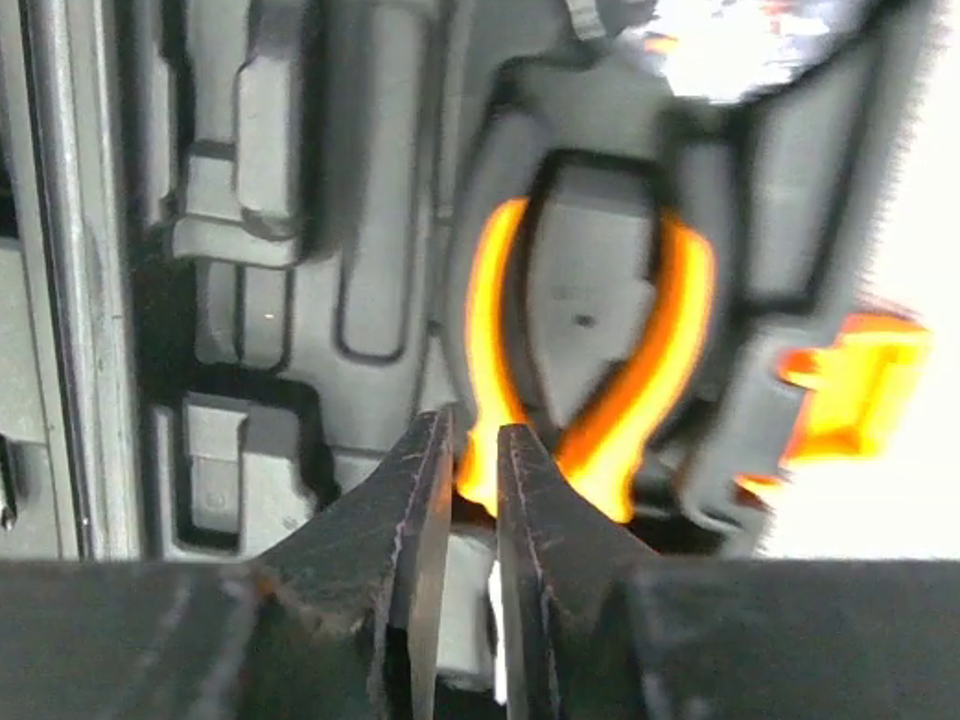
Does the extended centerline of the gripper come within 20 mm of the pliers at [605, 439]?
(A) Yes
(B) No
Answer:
(B) No
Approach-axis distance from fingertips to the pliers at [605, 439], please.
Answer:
1.1 cm
